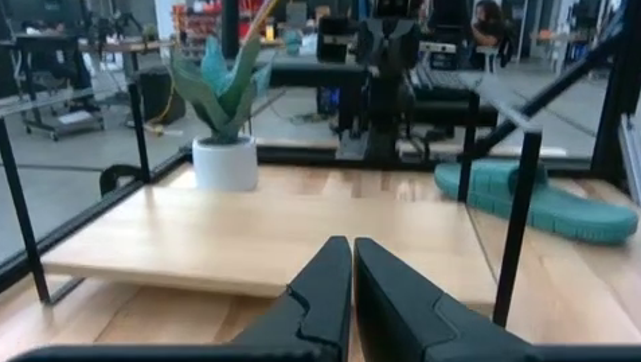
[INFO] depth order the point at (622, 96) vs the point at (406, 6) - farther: The point at (622, 96).
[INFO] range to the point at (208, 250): 42.2cm.
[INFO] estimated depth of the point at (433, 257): 40.8cm.
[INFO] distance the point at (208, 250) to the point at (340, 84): 80.9cm.
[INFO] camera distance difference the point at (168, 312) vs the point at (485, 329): 35.5cm.
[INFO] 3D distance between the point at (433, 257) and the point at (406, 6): 36.5cm.
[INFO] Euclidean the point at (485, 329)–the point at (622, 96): 82.6cm.
